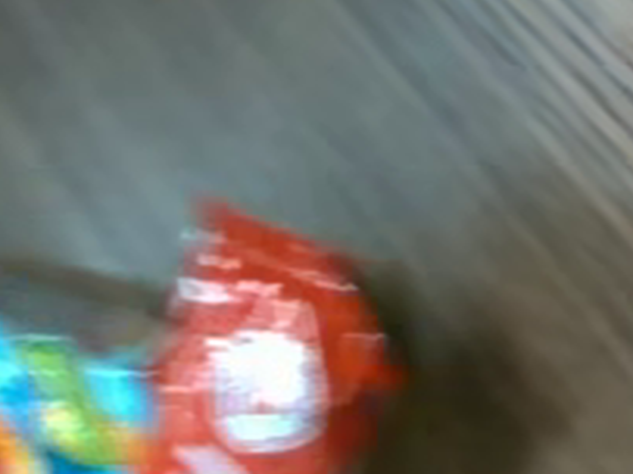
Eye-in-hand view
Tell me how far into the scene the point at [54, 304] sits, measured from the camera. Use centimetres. 17.4 cm.
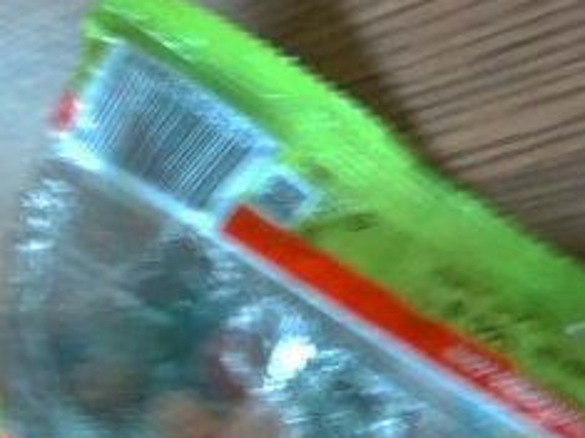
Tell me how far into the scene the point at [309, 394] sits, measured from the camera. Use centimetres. 14.6 cm.
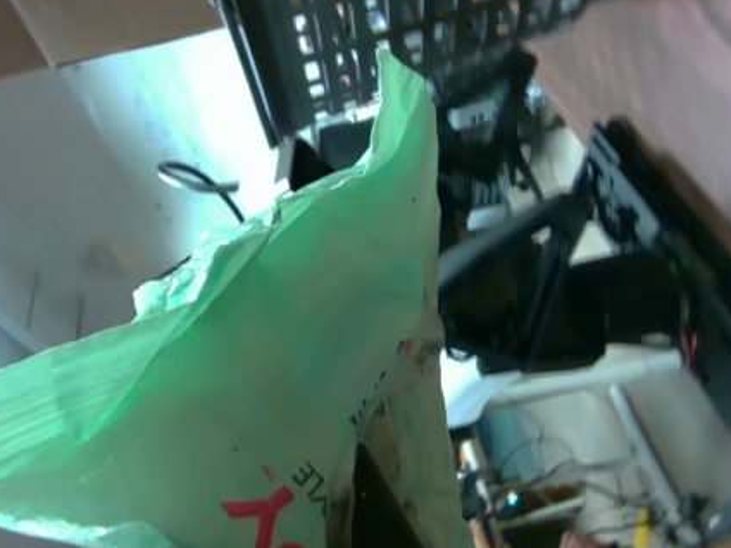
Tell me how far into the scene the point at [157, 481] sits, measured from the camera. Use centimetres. 7.1 cm.
